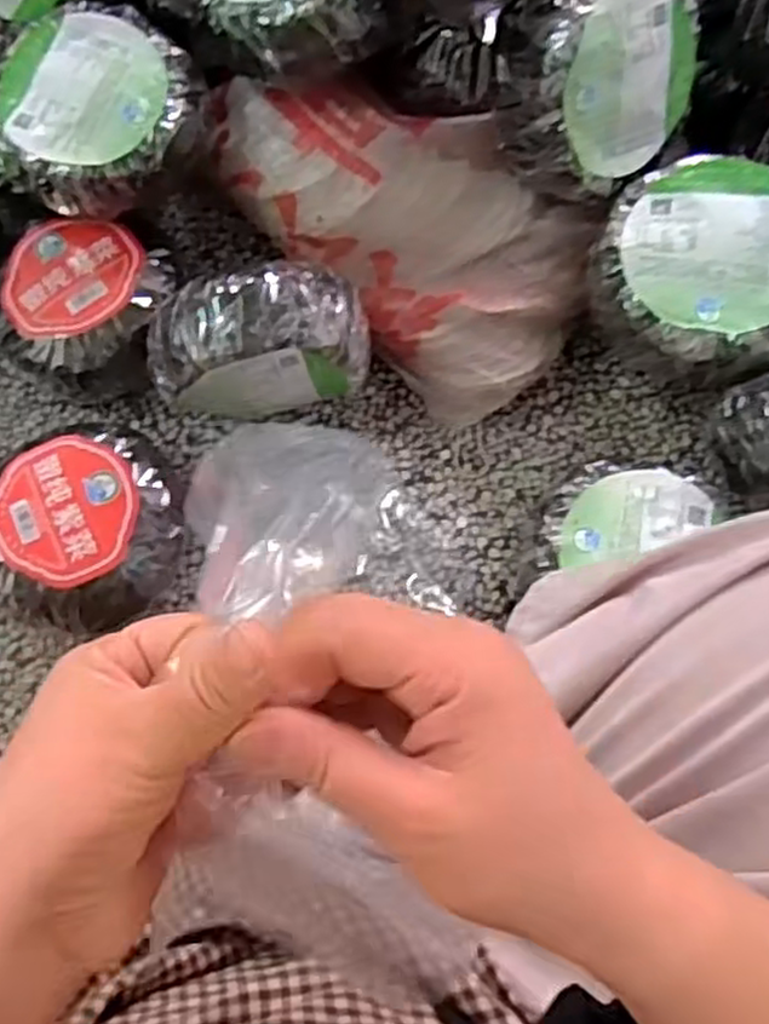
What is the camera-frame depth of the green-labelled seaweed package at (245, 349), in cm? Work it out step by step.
Opposite edges: (146, 339), (370, 341)
Real span across the line of sight ≈ 20.4 cm
Apparent span = √((370 - 146)² + (341 - 339)²) = 224 px
Focal length ≈ 890 px
Depth = focal length · real span / apparent span = 890 · 20.4 / 224 = 81.1 cm
